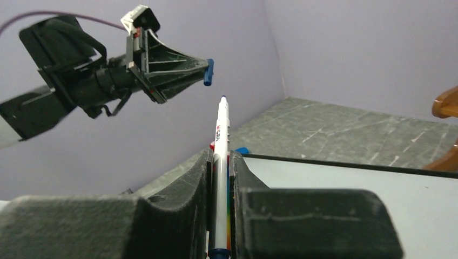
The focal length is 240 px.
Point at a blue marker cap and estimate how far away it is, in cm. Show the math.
Position in the image: (209, 71)
Edges: (206, 86), (211, 58)
Span in pixels = sqrt((211 - 206)**2 + (86 - 58)**2) = 28 px
Real span ~ 3.9 cm
Distance from the camera = focal length * real span / span in pixels = 240 * 3.9 / 28 = 33.4 cm
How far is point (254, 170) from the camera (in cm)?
35.1
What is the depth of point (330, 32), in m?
0.693
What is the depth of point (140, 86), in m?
0.312
